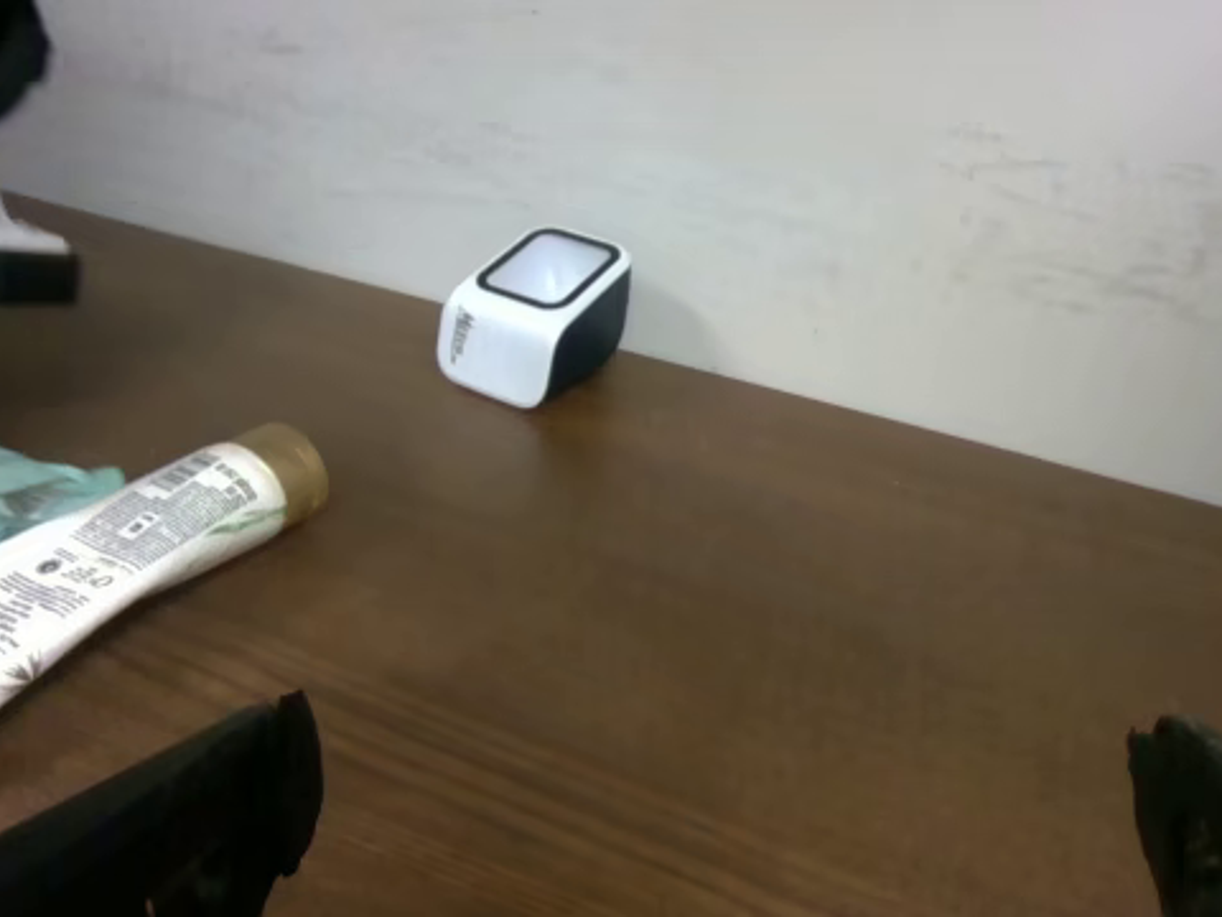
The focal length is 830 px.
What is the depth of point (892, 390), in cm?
62.6
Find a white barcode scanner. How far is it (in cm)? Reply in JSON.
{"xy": [530, 329], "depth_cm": 52.6}
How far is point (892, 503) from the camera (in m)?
0.518
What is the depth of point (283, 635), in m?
0.339
